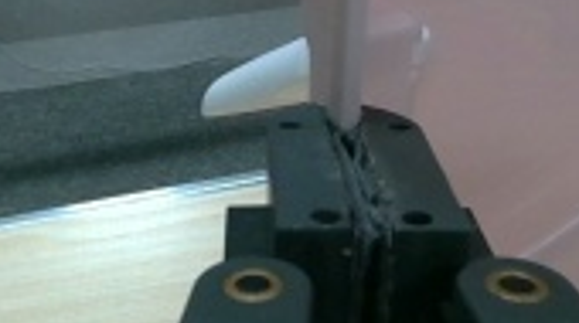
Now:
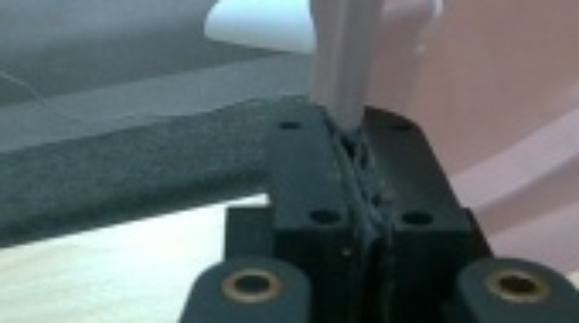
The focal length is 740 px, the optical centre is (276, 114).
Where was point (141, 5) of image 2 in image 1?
out of view
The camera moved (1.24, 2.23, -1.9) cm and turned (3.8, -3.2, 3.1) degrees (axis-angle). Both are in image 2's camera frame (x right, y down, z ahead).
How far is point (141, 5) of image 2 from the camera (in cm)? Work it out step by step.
Match in image 1: out of view, so can't triangulate
Estimated depth ≈ 212.3 cm
